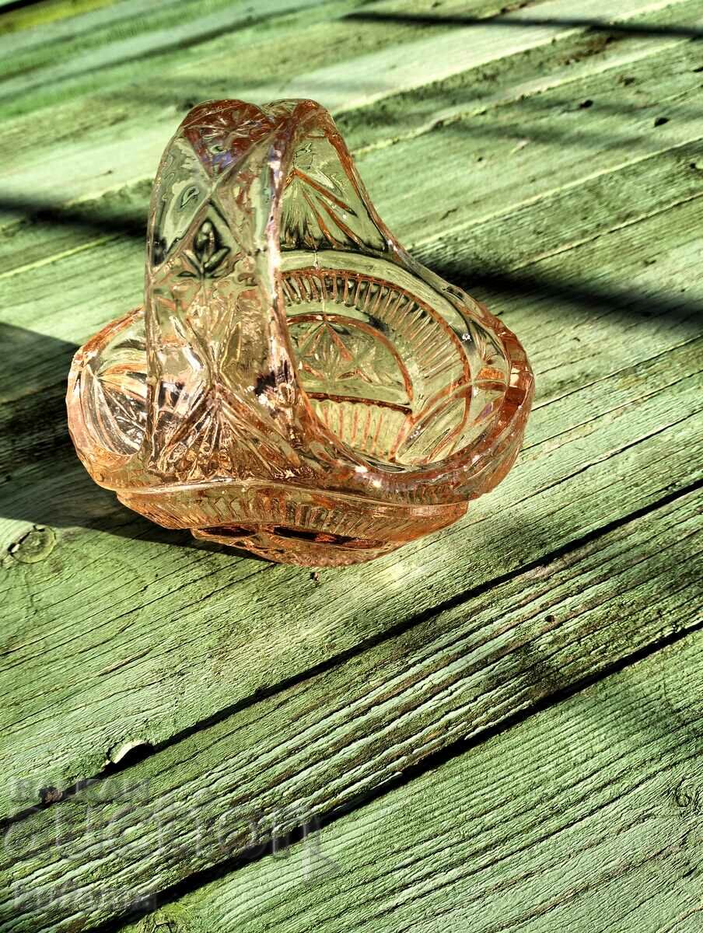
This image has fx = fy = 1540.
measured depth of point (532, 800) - 16 in
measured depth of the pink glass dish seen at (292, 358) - 15 in
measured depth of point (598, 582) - 17 in
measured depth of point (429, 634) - 17 in
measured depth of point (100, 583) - 18 in
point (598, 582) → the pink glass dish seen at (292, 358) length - 5 in
